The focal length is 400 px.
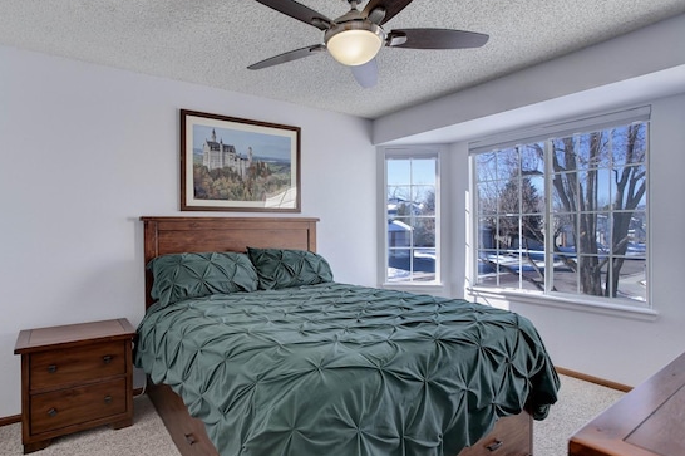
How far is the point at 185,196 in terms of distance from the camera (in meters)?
3.31

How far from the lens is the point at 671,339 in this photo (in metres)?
3.07

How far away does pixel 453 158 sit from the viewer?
4.63 m

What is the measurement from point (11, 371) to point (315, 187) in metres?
2.86

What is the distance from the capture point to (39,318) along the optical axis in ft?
8.79

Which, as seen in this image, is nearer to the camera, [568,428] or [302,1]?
[302,1]

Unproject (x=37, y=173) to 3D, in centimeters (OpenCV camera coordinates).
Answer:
(-211, -37, 268)

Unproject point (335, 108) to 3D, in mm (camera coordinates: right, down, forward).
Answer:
(-78, -1250, 4210)

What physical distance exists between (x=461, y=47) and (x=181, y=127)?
2277 mm

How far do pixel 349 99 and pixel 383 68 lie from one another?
0.81 m

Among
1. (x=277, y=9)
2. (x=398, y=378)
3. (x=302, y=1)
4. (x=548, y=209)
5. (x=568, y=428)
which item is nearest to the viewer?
(x=398, y=378)

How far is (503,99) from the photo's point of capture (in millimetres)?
3361

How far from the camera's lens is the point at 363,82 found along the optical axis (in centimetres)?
258

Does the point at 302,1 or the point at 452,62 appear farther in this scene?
the point at 452,62

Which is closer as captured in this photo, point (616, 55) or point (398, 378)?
point (398, 378)

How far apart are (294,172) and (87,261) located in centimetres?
195

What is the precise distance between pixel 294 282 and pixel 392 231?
70.6 inches

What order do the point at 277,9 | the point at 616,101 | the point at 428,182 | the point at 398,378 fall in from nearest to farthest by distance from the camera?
the point at 398,378
the point at 277,9
the point at 616,101
the point at 428,182

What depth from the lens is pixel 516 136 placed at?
4.03m

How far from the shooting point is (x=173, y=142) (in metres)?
3.27

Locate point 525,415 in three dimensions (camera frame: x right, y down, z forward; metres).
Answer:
(0.99, 1.02, 2.23)

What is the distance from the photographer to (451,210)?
4.69 metres

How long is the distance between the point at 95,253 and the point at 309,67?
2.13m
